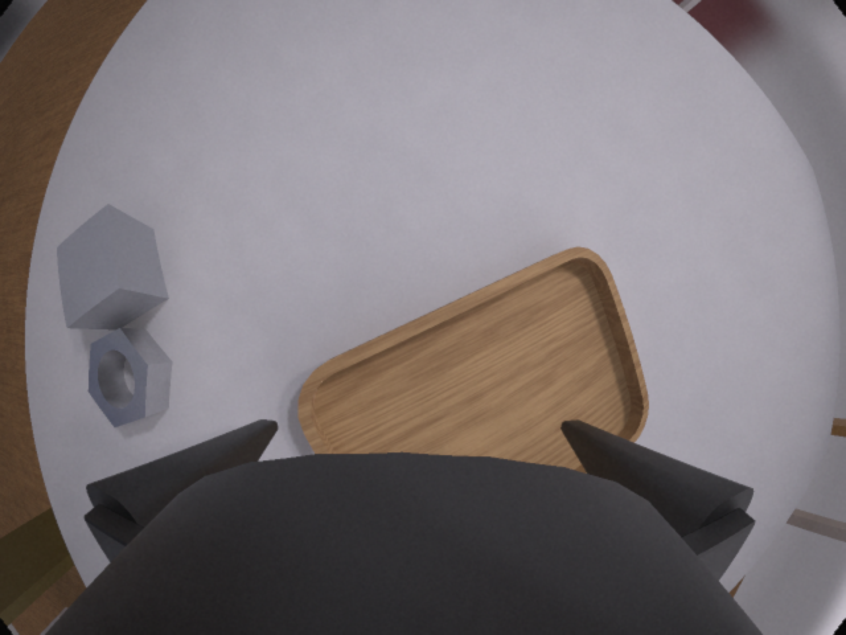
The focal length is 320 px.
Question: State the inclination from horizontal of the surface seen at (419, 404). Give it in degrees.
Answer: 0°.

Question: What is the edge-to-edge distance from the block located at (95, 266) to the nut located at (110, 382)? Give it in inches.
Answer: 0.2 inches.

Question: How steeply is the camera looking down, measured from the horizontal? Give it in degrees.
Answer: 78°.

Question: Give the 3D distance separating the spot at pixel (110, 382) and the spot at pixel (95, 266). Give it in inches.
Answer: 2.2 inches.

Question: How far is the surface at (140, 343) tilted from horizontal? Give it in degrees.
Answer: 89°.

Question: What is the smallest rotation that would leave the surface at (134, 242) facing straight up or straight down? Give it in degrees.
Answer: 90°.

